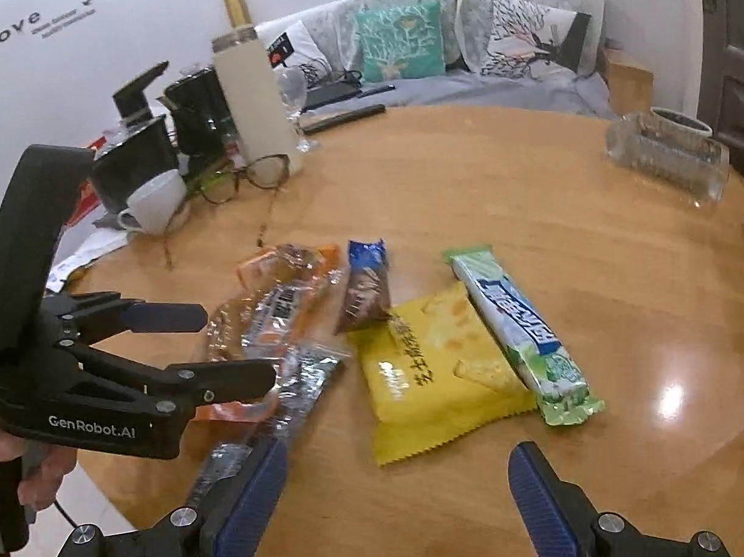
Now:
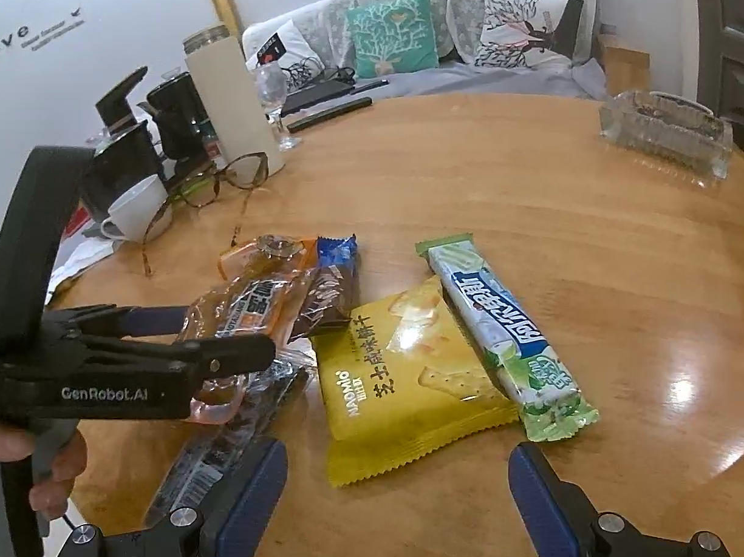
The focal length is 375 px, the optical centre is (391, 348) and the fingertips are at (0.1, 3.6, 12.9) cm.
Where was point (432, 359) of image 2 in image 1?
[464, 354]
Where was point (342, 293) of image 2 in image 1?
[380, 293]
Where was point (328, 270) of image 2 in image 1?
[363, 271]
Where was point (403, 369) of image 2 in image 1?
[440, 362]
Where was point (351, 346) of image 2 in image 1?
[391, 340]
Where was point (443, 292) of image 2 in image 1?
[469, 296]
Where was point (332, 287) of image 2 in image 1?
[371, 287]
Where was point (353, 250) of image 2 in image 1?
[382, 254]
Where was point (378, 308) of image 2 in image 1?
[413, 308]
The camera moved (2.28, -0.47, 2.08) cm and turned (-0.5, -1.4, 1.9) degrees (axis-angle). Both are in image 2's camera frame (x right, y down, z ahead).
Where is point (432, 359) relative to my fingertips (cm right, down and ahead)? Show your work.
Match in image 1: (464, 354)
Lens distortion: small
With the camera's turn undone = (464, 354) rotated by (0.5, 1.4, -1.9) degrees = (474, 348)
Parallax in x = 474 - 432 = 42 px
Pixels from centre = 474 - 391 = 83 px
Depth = (focal length · move right - pixels from centre · move ahead) / parallax = (375 · 2.28 - 83 · 2.08) / 42 = (855 - 172.64) / 42 = 682.36 / 42 = 16.2 cm
Right of the camera = (x - centre x) · depth / focal length = (432 - 391) · 16.2 / 375 = 1.8 cm
Down from the camera = (y - centre y) · depth / focal length = (359 - 348) · 16.2 / 375 = 0.5 cm
Offset = (right, down, depth) - fingertips = (1.8, 0.5, 16.2) - (0.1, 3.6, 12.9) = (1.7, -3.1, 3.3) cm
Between the fingers? no
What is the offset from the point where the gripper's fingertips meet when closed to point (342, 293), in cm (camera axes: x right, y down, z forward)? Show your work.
Match in image 1: (380, 293)
Lens distortion: small
With the camera's turn undone = (380, 293) rotated by (0.5, 1.4, -1.9) degrees = (387, 290)
Parallax in x = 387 - 342 = 45 px
Pixels from centre = 387 - 391 = -4 px
Depth = (focal length · move right - pixels from centre · move ahead) / parallax = (375 · 2.28 - (-4) · 2.08) / 45 = (855 - (-8.32)) / 45 = 863.32 / 45 = 19.2 cm
Right of the camera = (x - centre x) · depth / focal length = (342 - 391) · 19.2 / 375 = -2.5 cm
Down from the camera = (y - centre y) · depth / focal length = (293 - 348) · 19.2 / 375 = -2.8 cm
Offset = (right, down, depth) - fingertips = (-2.5, -2.8, 19.2) - (0.1, 3.6, 12.9) = (-2.6, -6.4, 6.3) cm
Between the fingers? no
